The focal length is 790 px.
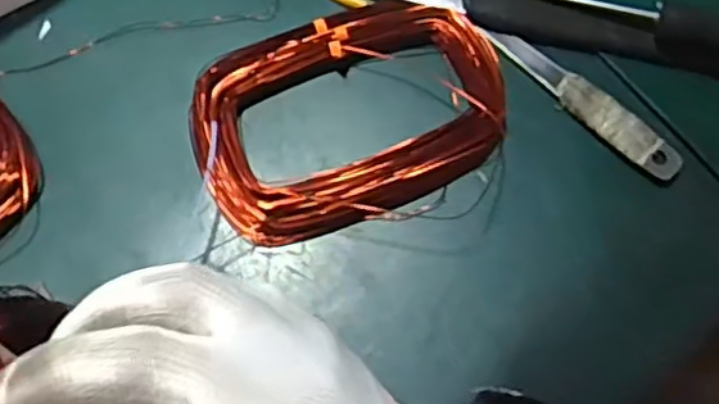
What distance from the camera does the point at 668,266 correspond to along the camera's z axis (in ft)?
1.478

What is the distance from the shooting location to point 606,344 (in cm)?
43.7

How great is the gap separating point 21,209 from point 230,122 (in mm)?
128

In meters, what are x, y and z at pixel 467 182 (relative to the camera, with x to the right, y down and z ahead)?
(0.062, -0.012, 0.459)

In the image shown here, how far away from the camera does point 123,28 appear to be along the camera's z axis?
0.497 m

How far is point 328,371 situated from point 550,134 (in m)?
0.269

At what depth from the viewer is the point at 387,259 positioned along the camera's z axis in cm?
45.0

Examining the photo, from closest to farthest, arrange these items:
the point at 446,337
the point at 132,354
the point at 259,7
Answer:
the point at 132,354
the point at 446,337
the point at 259,7

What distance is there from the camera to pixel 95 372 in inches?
8.38

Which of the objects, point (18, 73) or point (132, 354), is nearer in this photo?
point (132, 354)

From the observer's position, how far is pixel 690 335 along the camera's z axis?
446 millimetres

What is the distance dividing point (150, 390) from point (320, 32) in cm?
30.2

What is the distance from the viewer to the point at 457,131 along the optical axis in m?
0.446

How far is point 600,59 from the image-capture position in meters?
0.474

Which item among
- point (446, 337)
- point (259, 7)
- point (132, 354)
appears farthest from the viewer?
point (259, 7)

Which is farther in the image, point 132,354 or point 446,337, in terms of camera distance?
point 446,337

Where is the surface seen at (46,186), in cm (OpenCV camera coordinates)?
(-18.2, -0.9, 46.0)

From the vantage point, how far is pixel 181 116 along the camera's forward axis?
46.8 centimetres

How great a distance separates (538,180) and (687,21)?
128 millimetres

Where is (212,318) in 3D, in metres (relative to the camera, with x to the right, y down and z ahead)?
(-0.042, 0.033, 0.233)

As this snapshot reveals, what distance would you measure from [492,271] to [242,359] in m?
0.246

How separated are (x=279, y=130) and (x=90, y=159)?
4.41 inches
